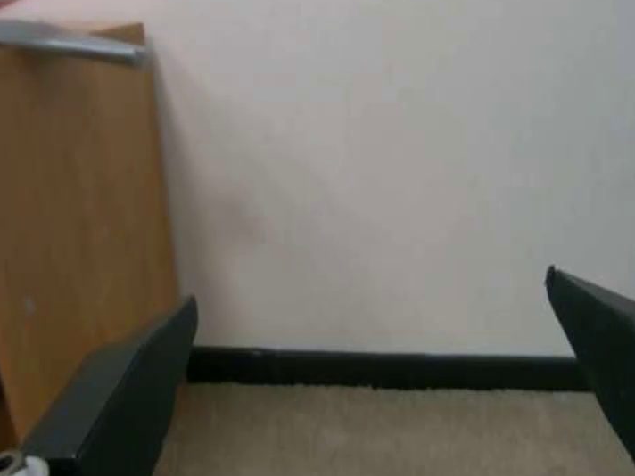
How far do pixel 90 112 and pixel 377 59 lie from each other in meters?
0.344

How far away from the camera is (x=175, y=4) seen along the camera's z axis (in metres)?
0.576

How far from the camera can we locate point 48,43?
37.0 cm

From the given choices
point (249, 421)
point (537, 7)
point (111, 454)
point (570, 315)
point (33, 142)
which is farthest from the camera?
point (249, 421)

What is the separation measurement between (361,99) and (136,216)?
0.316 m

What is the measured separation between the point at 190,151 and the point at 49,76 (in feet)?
0.776

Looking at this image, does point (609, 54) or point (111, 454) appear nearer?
point (111, 454)

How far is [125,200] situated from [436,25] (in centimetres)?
42.4

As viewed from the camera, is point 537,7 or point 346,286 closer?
point 537,7

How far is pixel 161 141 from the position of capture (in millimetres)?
631

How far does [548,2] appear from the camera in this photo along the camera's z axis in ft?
1.761

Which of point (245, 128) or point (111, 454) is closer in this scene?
point (111, 454)

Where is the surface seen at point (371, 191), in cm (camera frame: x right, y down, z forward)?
(7.9, -5.1, 62.8)

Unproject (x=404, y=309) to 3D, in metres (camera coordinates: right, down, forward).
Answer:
(0.138, 0.086, 0.681)

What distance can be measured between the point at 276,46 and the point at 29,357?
0.386 m

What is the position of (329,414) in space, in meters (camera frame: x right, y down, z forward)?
(0.019, 0.209, 0.679)

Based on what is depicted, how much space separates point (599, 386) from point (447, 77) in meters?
0.525

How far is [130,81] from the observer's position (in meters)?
0.546

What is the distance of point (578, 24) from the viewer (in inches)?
21.27

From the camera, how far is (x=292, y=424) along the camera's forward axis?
0.667m

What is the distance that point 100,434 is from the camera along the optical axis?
79 millimetres

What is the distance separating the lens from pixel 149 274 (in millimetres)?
601

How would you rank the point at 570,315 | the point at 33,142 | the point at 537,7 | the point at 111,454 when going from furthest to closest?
the point at 537,7 > the point at 33,142 > the point at 570,315 > the point at 111,454
